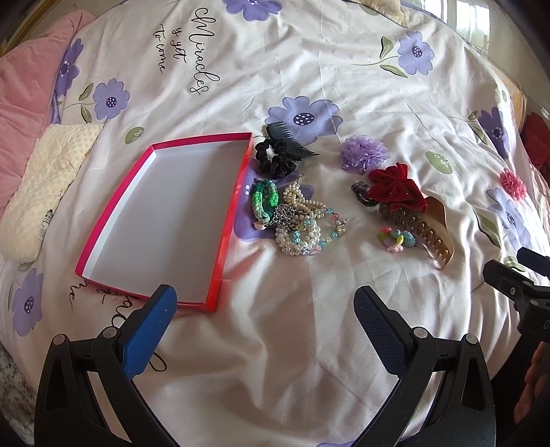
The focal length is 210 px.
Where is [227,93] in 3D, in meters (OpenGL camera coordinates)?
(-0.107, 0.303, -0.423)

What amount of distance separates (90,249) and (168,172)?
0.620ft

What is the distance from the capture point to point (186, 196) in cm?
29.6

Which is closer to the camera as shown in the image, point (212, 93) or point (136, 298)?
point (136, 298)

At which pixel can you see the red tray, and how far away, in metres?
[164,220], 0.269 metres

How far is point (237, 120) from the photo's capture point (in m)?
0.405

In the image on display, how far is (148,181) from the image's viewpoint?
1.070 ft

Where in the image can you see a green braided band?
[263,199]

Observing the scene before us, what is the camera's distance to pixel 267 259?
234mm

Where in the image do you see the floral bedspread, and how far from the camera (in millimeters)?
(310,328), 167 millimeters

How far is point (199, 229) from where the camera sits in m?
0.256

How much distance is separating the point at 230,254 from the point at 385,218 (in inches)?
7.85

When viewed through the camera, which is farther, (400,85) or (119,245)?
(400,85)

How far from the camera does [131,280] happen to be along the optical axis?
211 millimetres

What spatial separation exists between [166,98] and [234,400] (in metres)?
0.612

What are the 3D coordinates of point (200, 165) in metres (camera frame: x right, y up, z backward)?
(-0.124, 0.097, -0.337)

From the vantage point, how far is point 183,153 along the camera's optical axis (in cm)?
36.2

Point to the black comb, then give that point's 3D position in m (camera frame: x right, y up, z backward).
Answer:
(293, 142), at (0.035, 0.153, -0.385)

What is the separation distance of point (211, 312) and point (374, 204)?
0.242 m

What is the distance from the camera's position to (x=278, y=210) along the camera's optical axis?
0.885 ft

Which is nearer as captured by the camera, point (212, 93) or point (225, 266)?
point (225, 266)

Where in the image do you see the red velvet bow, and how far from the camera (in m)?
(397, 191), 0.230 m
